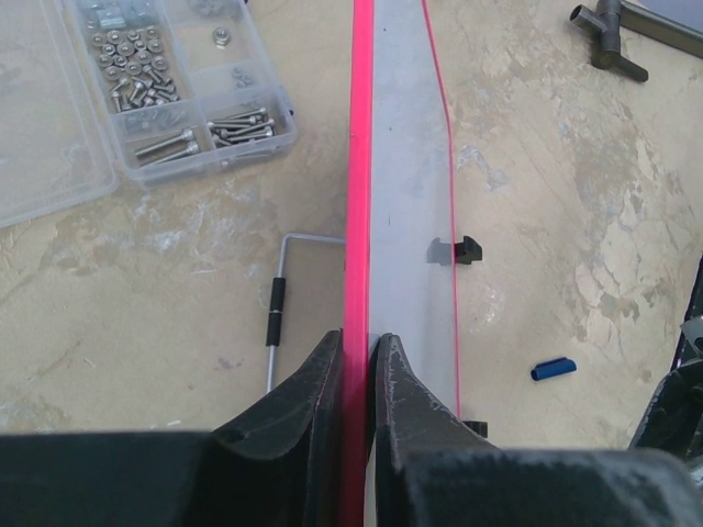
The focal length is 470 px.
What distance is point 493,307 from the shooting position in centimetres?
41.9

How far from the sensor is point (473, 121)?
469 millimetres

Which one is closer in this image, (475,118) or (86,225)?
(86,225)

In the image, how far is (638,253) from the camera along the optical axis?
468mm

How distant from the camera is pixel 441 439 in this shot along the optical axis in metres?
0.07

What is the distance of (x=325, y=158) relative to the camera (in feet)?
1.40

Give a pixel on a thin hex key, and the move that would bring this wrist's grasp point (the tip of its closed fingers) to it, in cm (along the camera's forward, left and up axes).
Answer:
(278, 296), offset (23.2, 6.1, -0.1)

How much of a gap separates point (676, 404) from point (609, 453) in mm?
168

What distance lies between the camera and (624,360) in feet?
1.42

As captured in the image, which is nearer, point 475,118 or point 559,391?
point 559,391

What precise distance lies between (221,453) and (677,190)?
1.981ft

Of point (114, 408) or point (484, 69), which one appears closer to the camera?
point (114, 408)

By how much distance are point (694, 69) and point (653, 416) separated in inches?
23.49

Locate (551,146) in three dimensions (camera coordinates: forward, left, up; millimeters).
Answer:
(481, -211, 123)

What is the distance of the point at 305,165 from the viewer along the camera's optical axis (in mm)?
420

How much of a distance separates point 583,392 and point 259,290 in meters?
0.30

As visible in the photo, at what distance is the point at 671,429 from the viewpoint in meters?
0.15

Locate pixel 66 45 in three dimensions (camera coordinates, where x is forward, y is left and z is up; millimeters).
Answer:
(406, 234, 180)
